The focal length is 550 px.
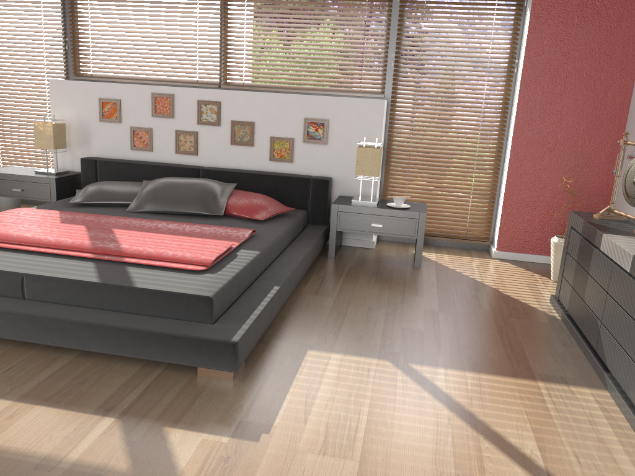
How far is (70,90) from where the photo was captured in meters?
4.74

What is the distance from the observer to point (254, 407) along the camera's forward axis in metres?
2.13

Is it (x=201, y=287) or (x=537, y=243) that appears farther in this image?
(x=537, y=243)

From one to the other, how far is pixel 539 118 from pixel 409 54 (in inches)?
44.6

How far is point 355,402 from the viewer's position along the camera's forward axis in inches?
87.0

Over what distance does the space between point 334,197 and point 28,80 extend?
3.13 meters

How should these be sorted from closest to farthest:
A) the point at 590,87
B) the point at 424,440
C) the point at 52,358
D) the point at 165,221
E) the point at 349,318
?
1. the point at 424,440
2. the point at 52,358
3. the point at 349,318
4. the point at 165,221
5. the point at 590,87

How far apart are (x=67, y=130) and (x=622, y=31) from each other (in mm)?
4516

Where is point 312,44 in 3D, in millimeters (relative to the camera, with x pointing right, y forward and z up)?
(-44, 4551, 1599)

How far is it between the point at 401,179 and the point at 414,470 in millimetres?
3148

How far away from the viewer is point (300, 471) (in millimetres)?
1783

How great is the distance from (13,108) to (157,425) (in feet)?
14.3

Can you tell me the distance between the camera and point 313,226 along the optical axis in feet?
14.4

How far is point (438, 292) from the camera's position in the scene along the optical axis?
11.7 ft

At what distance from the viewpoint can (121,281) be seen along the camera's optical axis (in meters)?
2.52

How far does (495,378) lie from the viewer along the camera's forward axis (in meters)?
2.48

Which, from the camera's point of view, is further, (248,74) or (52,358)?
(248,74)

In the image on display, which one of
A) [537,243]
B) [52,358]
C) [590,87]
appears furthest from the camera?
[537,243]

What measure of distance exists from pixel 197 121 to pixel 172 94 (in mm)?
299

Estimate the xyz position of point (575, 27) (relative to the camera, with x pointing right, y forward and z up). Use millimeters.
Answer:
(1887, 4019, 1539)

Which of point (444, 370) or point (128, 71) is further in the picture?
point (128, 71)

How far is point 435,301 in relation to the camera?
3413 millimetres

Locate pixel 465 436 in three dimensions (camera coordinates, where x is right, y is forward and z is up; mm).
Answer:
(545, 2027, -733)
